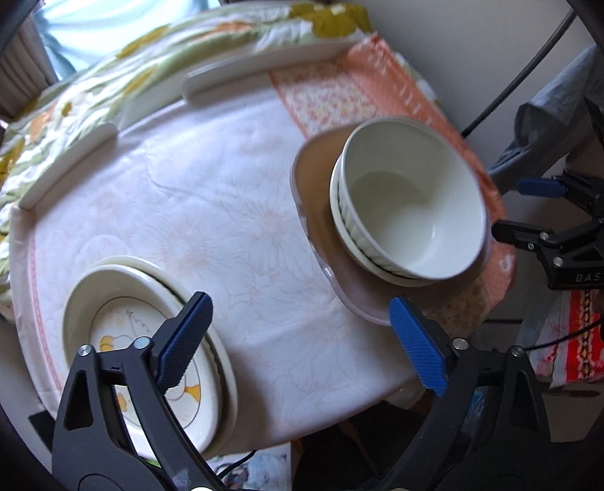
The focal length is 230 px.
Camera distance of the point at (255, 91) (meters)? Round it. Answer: 0.25 meters
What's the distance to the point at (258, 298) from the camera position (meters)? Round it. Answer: 0.18 meters
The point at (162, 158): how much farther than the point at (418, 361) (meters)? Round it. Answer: 0.14 meters
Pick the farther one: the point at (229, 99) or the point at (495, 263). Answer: the point at (229, 99)
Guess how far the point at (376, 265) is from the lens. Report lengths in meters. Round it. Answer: 0.12 meters
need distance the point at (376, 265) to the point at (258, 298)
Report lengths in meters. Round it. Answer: 0.11 meters
